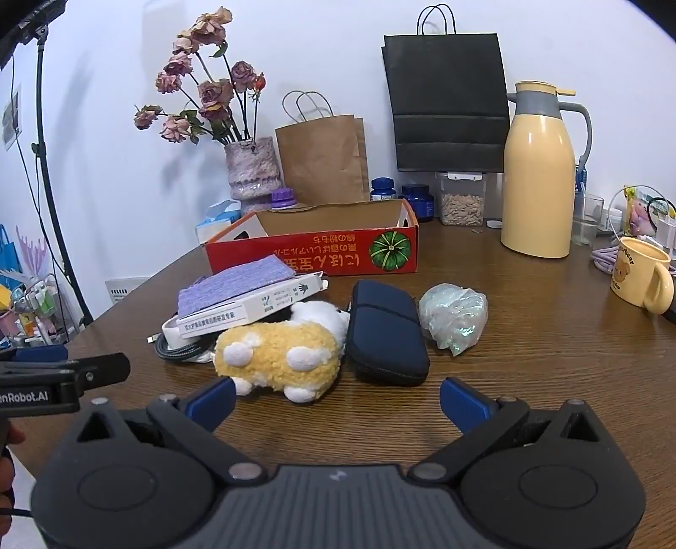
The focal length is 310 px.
Estimate the distance that separates pixel (389, 47) and pixel (326, 451). I need it in metres. No need to be exact. Answer in JSON.
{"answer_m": 0.72}
Camera distance of pixel (555, 324) in metres? No need to be exact. Answer in JSON.
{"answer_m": 0.30}
does pixel (248, 334) sit closer to the lens than pixel (146, 92) does
Answer in JSON.
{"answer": true}
Need depth of pixel (255, 134) from the camera. I need it in metres. No need to be exact. Answer in JSON.
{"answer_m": 0.74}
Given 0.1 meters, is pixel (326, 451) nearer the camera than that? Answer in JSON.
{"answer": false}
Estimate the distance that separates pixel (555, 324) and pixel (590, 371). I need it in metres. No need to be exact. Answer in JSON.
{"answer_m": 0.09}
From the camera's point of view, how much farther is pixel (389, 47) than pixel (590, 371) in metres? No need to be exact. Answer in JSON.
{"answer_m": 0.27}
